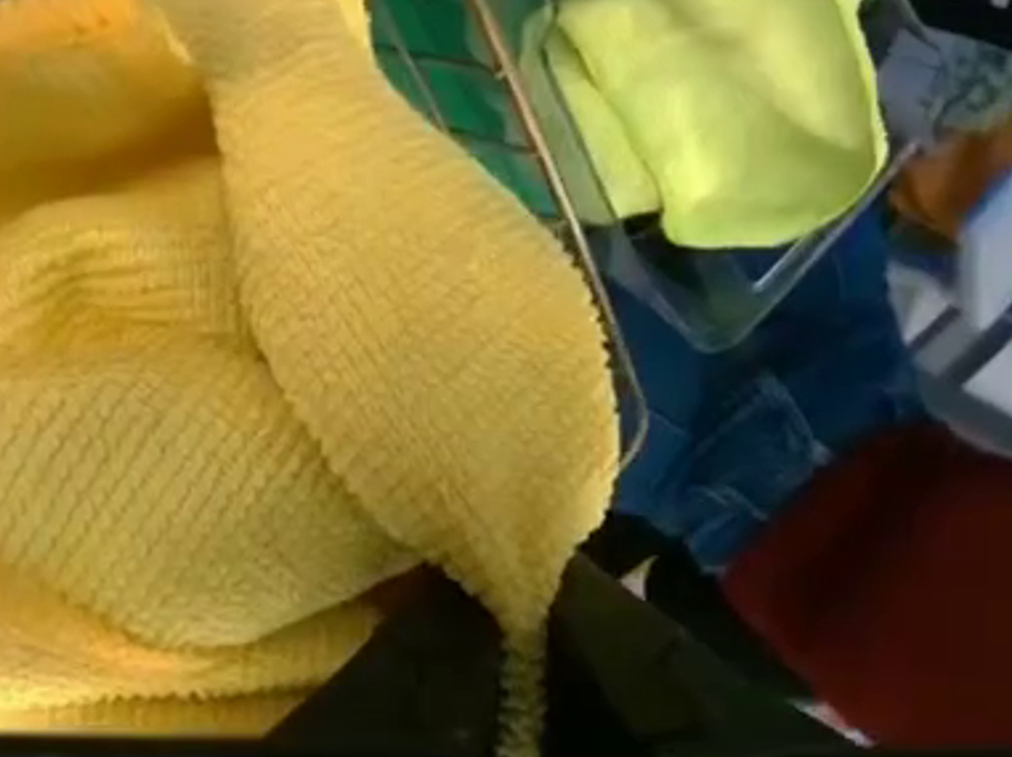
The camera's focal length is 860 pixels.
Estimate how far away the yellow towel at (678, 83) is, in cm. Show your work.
True size ≈ 12.1 cm
Edges: (559, 83), (875, 83)
Apparent size = 875 - 559 = 316 px
Depth = focal length × true size / apparent size = 860 × 12.1 / 316 = 32.9 cm
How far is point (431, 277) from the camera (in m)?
0.095
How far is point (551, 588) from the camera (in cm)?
8.2
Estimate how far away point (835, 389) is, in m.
0.810
